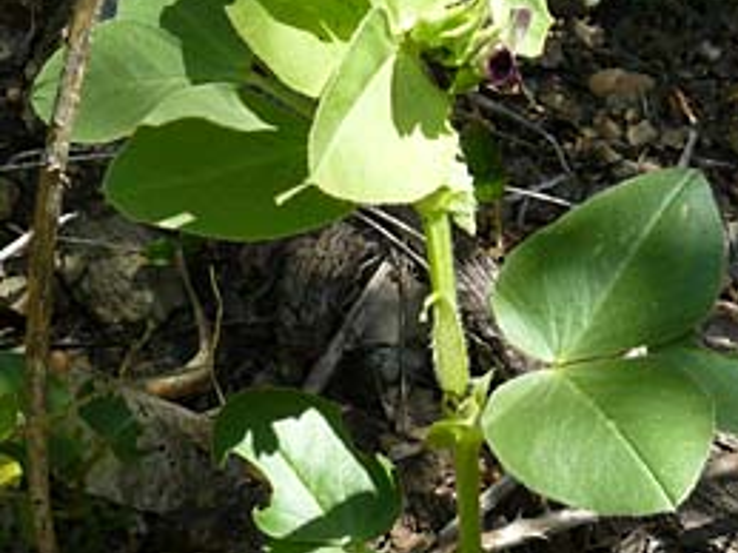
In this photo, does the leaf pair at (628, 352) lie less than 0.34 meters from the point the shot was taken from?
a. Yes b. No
b.
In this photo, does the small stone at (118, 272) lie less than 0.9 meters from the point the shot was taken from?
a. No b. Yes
b.
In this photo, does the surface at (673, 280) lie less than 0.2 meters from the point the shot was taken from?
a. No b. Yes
a.
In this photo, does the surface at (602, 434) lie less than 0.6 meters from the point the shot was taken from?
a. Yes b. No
a.
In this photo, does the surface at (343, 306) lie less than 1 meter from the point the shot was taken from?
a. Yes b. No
a.
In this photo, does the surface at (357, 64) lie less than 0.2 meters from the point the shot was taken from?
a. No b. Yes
a.
